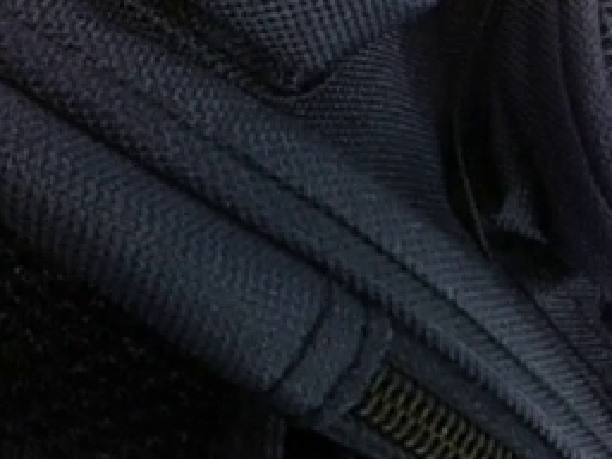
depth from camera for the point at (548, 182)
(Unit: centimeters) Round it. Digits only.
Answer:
10
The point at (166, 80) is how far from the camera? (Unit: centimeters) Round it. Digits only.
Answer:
8
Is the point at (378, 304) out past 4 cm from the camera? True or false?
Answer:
true
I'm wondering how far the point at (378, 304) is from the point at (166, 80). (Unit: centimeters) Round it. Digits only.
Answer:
3
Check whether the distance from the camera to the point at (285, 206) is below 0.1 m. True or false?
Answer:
true
